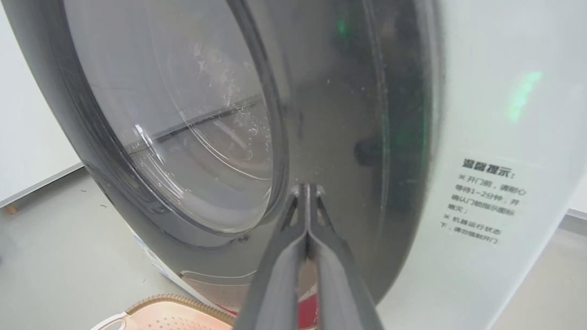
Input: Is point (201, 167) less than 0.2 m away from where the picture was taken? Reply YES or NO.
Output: NO
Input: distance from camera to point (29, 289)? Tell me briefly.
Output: Depth: 0.582 m.
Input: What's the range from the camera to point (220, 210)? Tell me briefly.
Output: It's 0.278 m away.
